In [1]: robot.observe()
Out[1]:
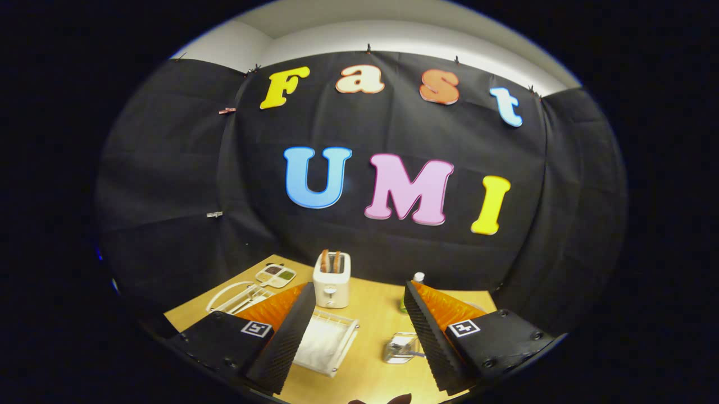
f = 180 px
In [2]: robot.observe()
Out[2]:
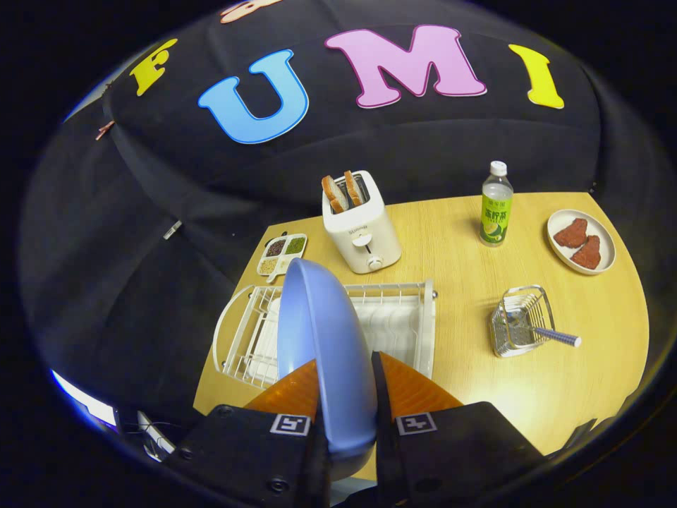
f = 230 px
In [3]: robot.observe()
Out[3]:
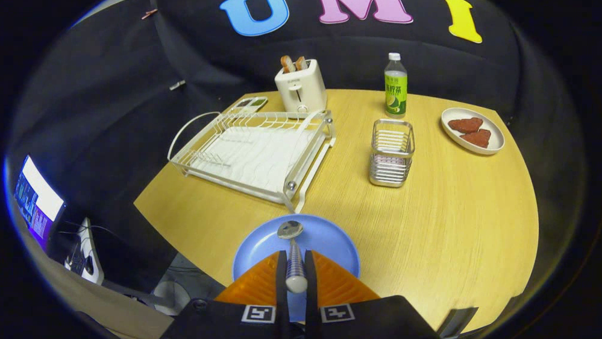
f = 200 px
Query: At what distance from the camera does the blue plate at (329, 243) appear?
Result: About 27.7 cm.
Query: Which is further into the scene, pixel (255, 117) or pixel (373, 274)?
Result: Pixel (255, 117).
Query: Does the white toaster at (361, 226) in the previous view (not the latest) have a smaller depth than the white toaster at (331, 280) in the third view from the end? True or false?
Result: True.
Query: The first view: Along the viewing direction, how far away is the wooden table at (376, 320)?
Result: About 52.1 cm.
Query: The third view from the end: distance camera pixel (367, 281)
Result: About 76.6 cm.
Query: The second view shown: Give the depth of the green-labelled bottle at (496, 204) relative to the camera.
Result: About 34.3 cm.
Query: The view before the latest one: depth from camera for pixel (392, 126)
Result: About 50.0 cm.
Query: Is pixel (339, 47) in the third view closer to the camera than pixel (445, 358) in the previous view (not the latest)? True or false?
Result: False.
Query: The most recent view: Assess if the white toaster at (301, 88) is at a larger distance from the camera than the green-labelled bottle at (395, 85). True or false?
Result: True.
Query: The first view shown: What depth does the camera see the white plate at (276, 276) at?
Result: About 66.3 cm.
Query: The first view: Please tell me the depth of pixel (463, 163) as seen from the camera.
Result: About 69.0 cm.
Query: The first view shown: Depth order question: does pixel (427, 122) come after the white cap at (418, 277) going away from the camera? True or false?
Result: True.
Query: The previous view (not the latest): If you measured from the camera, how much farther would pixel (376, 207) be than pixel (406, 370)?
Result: About 30.4 cm.
